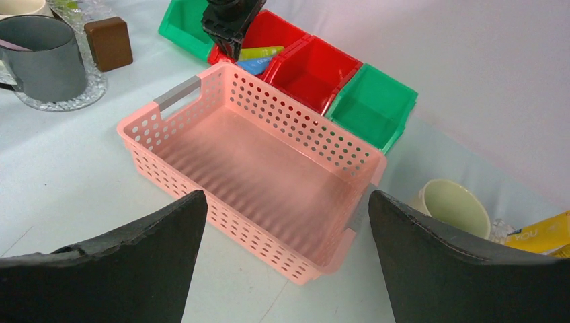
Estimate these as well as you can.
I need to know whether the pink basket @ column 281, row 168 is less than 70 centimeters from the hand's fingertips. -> yep
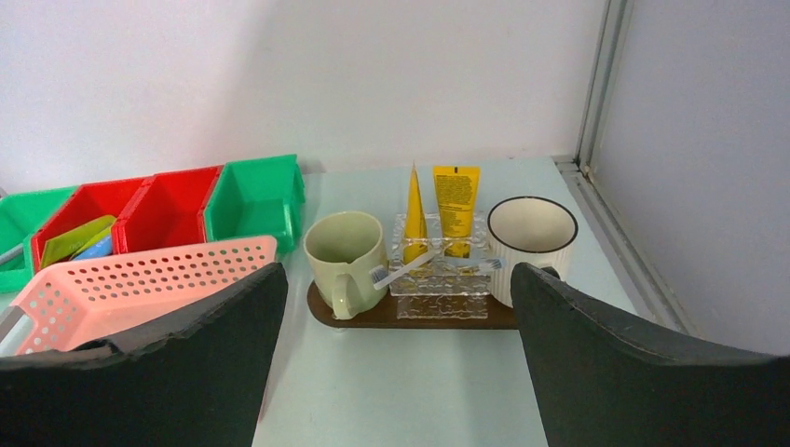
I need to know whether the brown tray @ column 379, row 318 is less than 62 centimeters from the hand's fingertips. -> yep
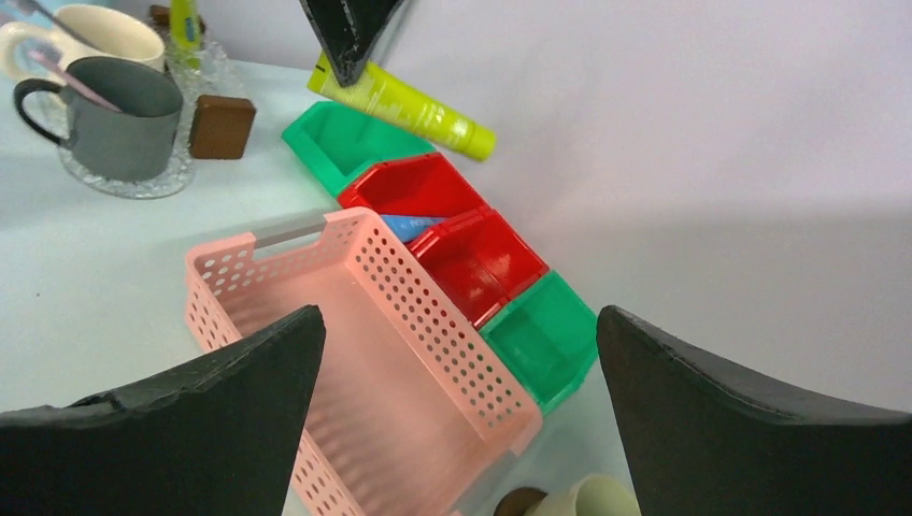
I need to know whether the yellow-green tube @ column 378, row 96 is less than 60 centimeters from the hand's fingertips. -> yep
